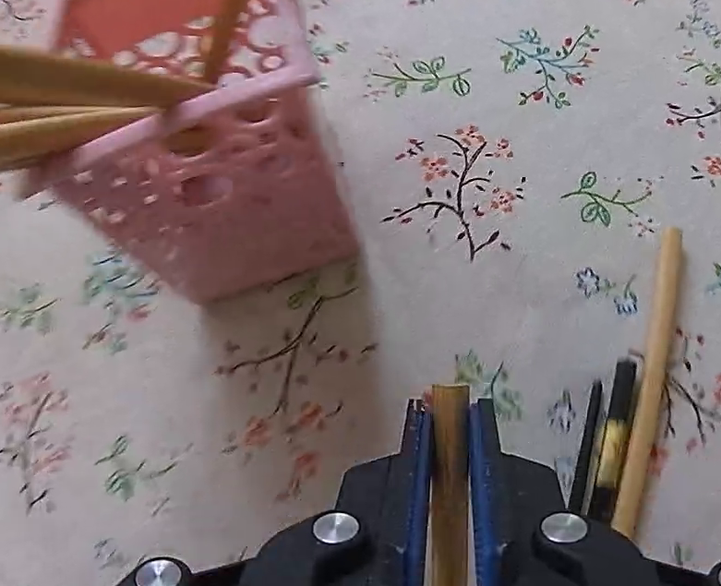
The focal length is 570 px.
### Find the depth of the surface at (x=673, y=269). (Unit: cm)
17.9 cm

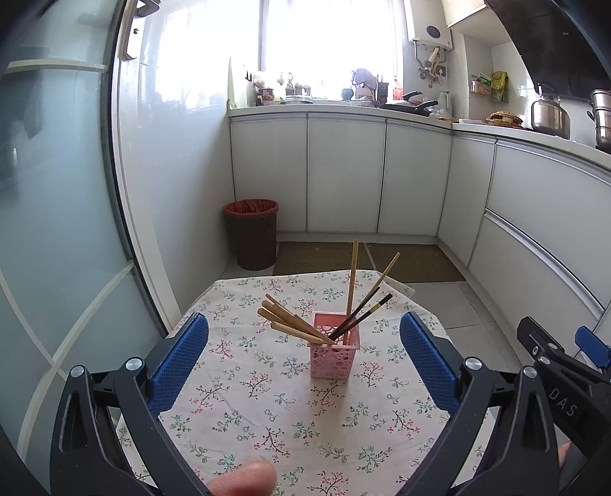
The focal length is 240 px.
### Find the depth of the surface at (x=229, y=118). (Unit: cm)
103.9 cm

